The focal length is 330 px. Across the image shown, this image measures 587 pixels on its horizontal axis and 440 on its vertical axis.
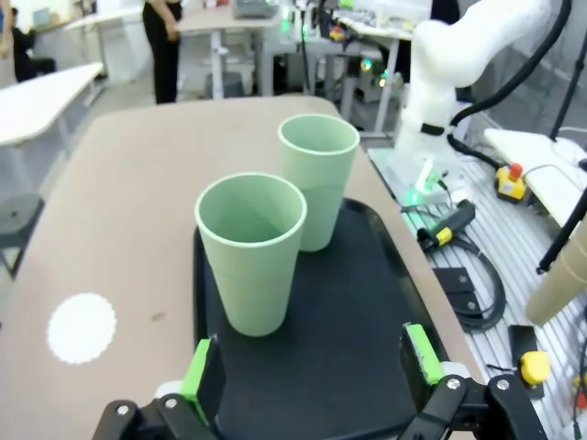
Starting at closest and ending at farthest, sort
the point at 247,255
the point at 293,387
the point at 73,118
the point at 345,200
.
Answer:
1. the point at 247,255
2. the point at 293,387
3. the point at 345,200
4. the point at 73,118

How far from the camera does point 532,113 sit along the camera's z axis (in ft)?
8.385

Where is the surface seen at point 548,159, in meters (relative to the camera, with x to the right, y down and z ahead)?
(0.858, -0.218, 0.866)

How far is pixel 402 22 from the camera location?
1.861 meters

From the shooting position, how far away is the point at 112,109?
8.715 ft

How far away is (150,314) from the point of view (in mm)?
355

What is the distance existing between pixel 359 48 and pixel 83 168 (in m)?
1.918

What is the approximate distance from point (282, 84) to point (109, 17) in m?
1.835

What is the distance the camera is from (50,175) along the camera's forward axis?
197.8cm

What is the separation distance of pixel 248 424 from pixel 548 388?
0.533 meters

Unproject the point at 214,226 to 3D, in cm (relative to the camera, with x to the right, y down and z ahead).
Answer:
(-6.8, 0.1, 28.3)

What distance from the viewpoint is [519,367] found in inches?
17.55

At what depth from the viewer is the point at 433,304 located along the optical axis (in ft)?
1.273

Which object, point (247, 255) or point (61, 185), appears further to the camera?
point (61, 185)

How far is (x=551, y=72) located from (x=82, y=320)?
11.545ft

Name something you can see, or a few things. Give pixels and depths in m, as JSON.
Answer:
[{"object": "worktop", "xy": [138, 165], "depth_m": 0.558}, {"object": "bare coaster", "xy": [81, 326], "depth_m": 0.330}, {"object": "black tray", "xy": [367, 303], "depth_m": 0.385}]

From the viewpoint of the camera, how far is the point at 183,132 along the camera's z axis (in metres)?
0.646

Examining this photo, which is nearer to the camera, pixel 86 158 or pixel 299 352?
pixel 299 352
